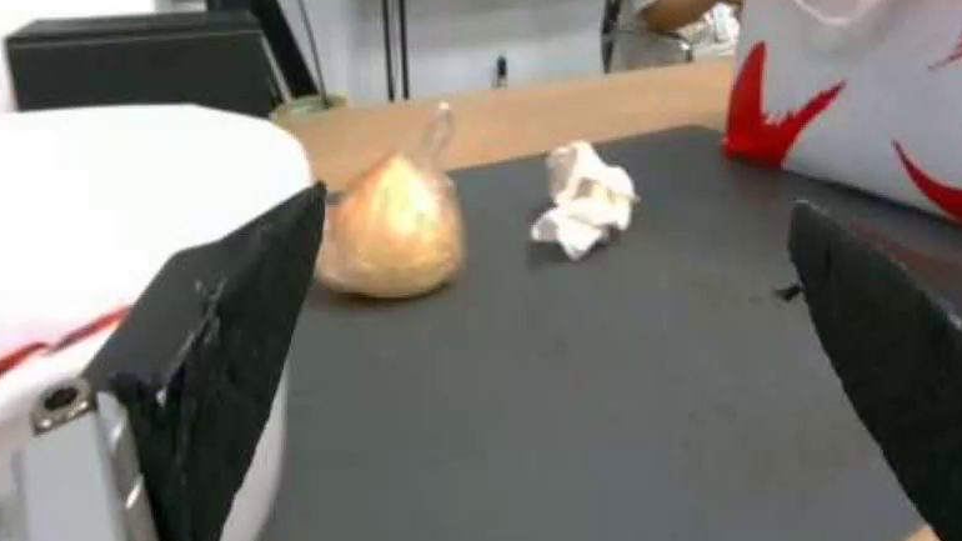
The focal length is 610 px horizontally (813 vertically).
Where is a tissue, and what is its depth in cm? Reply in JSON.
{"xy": [594, 196], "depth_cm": 41.1}
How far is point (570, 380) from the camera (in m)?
0.291
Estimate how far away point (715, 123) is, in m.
0.668
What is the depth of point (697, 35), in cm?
212.3
